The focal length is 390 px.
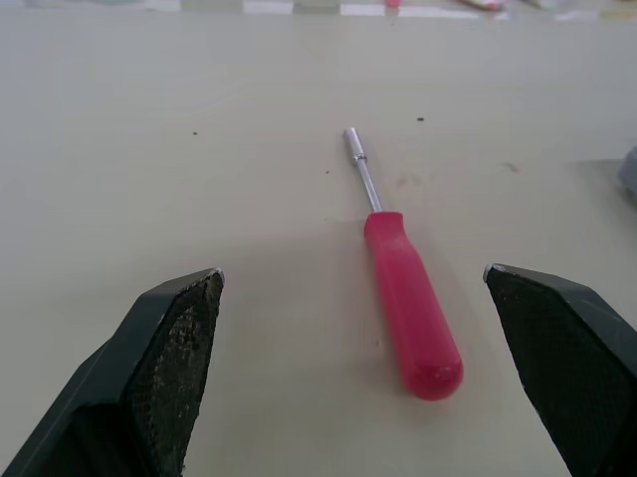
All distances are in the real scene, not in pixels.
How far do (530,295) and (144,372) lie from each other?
75 millimetres

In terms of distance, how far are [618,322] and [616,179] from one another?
0.688 feet

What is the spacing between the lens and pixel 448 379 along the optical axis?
127mm

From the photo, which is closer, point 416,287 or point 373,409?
point 373,409

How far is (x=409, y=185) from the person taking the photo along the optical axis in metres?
0.21

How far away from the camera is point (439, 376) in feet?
0.42

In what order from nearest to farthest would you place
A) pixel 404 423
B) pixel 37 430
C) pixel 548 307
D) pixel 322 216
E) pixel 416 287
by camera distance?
pixel 37 430, pixel 548 307, pixel 404 423, pixel 416 287, pixel 322 216

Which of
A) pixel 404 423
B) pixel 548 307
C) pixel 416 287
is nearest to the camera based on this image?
pixel 548 307

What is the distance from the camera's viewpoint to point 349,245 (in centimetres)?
17.7

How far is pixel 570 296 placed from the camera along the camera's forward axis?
0.07 m

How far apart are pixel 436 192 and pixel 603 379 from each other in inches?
6.13

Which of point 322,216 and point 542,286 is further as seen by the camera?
point 322,216

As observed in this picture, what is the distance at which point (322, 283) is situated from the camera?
16.0 cm

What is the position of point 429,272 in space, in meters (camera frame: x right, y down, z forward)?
(0.046, 0.014, 0.169)

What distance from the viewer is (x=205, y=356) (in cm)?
8.8

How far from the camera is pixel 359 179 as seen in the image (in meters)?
0.21

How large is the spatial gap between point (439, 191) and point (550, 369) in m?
0.14

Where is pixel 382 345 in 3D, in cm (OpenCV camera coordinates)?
(2.2, 3.8, 14.5)

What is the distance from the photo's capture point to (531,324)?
0.08 m

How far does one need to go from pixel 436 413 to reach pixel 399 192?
11.4 cm

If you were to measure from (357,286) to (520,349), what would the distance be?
0.260 feet

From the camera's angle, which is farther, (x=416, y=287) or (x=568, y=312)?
(x=416, y=287)

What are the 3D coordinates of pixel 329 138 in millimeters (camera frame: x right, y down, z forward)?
(4, -62, 236)
